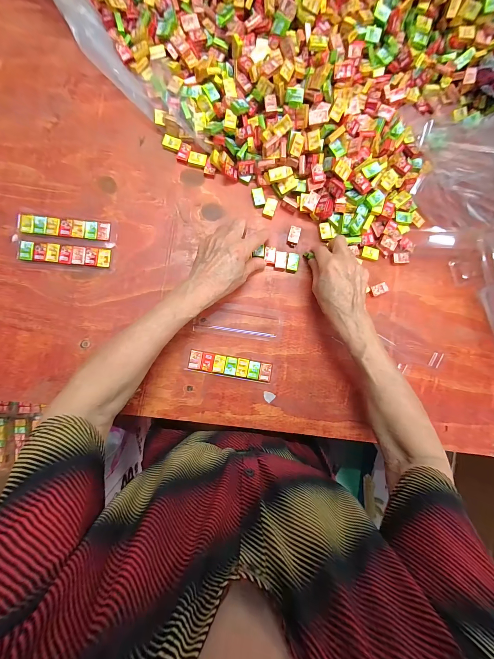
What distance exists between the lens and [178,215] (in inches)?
15.25

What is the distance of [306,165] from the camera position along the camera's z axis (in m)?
0.380

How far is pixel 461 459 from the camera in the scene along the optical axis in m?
1.014

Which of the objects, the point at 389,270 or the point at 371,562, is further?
the point at 389,270

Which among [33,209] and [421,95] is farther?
[421,95]

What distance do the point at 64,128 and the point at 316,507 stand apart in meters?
0.596

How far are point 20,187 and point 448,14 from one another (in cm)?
70.4

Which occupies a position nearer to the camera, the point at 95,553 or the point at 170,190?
the point at 95,553

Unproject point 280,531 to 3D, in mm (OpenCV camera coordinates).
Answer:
(31, 187, 238)

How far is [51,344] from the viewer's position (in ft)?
1.186

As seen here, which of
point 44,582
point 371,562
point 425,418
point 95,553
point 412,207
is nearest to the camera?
point 44,582

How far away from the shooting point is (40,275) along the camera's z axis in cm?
36.2

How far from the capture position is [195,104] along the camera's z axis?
368 mm

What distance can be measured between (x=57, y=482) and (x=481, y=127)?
71.4cm

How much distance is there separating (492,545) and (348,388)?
3.519 feet

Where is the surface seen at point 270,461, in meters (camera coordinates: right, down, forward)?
(0.031, 0.173, 0.338)

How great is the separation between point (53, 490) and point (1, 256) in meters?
0.341

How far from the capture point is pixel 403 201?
0.390 m

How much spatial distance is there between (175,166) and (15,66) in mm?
265

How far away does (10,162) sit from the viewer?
0.367 metres

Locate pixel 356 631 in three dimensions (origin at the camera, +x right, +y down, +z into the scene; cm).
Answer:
(7.2, 19.9, 17.0)

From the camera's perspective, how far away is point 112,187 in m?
0.379

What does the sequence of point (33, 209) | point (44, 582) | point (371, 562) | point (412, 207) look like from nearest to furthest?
1. point (44, 582)
2. point (371, 562)
3. point (33, 209)
4. point (412, 207)
